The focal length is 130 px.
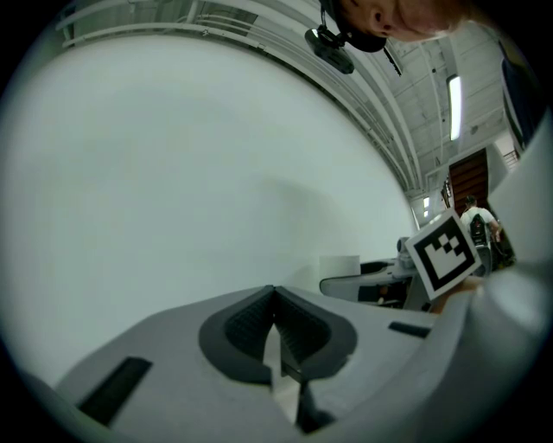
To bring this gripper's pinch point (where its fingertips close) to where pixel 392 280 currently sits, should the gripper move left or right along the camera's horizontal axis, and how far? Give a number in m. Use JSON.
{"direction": "right", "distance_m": 0.121}

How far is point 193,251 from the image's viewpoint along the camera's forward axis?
0.143 metres

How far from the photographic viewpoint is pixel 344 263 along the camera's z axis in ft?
0.580

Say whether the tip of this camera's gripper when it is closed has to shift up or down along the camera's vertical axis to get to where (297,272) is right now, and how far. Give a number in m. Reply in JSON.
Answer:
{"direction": "down", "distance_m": 0.034}

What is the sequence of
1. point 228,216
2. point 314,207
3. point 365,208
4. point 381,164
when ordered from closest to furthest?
point 228,216, point 314,207, point 365,208, point 381,164

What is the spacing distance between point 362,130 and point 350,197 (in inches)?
60.94

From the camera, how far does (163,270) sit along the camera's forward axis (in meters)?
0.119

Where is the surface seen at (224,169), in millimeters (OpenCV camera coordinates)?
(-84, -83, 191)

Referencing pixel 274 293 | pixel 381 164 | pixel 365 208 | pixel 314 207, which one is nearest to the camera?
pixel 274 293

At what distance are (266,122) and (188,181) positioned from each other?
24.7 cm

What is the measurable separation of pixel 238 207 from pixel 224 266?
0.286ft

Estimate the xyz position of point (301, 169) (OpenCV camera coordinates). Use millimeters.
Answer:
(57, -124, 294)

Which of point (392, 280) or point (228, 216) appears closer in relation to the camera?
point (392, 280)

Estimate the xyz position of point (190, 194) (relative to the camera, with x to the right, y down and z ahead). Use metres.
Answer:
(-0.117, -0.037, 0.156)

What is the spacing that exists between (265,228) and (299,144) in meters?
0.269

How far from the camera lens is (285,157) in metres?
0.276

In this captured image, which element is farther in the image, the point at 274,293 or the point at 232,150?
the point at 232,150

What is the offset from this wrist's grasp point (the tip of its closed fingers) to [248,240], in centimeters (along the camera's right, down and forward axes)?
(-4.9, -2.7, 7.4)

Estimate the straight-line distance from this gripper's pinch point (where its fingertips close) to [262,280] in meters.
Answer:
0.082

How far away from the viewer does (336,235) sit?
30.3 centimetres

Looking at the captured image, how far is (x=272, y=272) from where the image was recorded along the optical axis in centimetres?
19.2

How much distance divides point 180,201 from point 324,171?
35.6 cm

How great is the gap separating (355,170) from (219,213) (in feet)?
2.005

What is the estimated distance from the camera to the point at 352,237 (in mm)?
345

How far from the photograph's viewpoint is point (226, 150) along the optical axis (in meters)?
0.201

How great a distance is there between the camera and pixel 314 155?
35.3 centimetres

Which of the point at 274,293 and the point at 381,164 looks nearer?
the point at 274,293
